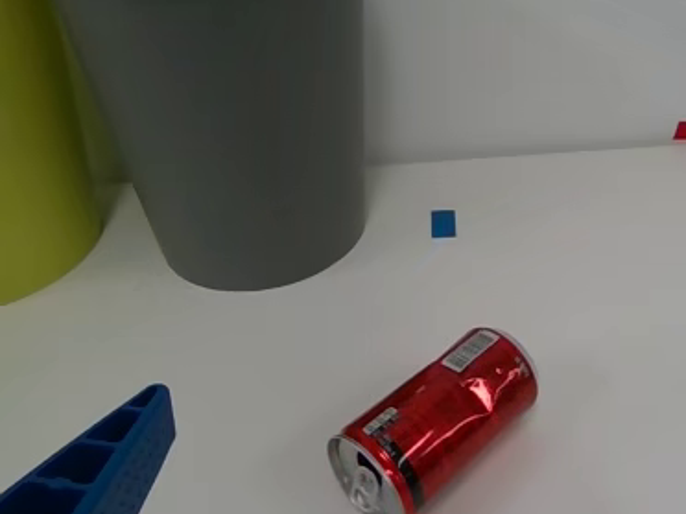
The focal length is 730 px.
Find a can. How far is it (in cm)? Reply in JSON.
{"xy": [436, 426], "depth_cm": 33.9}
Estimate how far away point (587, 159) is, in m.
0.643
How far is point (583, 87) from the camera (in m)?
0.632
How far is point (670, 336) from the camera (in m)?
0.450
